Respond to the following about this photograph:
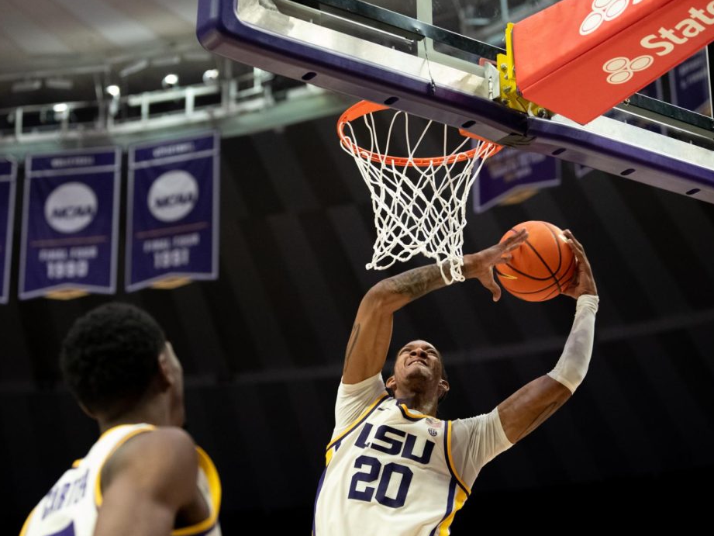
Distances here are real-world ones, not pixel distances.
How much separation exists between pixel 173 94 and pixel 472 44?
27.6 ft

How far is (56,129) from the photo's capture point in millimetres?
12302

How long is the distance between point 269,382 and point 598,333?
442cm

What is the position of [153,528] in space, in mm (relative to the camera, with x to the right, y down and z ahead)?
(-401, 512, 2003)

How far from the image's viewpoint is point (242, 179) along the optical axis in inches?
497

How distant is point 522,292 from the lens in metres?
4.73

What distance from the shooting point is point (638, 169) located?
4.14m

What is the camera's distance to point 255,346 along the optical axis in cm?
1358

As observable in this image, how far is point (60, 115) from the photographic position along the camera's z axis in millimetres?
12215

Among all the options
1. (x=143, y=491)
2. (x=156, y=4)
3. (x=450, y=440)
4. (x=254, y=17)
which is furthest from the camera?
(x=156, y=4)

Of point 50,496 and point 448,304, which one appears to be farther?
point 448,304

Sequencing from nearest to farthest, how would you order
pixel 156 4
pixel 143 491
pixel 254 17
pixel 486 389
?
pixel 143 491 < pixel 254 17 < pixel 156 4 < pixel 486 389

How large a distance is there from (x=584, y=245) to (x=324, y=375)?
3861mm

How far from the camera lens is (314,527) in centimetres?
454

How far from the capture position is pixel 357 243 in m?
12.7

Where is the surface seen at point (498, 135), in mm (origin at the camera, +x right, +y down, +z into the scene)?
(558, -521, 4005)

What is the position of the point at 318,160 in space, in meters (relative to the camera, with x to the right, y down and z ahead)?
(-0.47, -1.28, 12.21)

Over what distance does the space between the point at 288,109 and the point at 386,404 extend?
24.4 feet

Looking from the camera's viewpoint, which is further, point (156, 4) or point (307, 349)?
point (307, 349)

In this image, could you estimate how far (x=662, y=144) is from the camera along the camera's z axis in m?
4.22

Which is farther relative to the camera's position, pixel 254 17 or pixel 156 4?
pixel 156 4

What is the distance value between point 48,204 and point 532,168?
17.1 feet

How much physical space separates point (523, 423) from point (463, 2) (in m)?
2.15
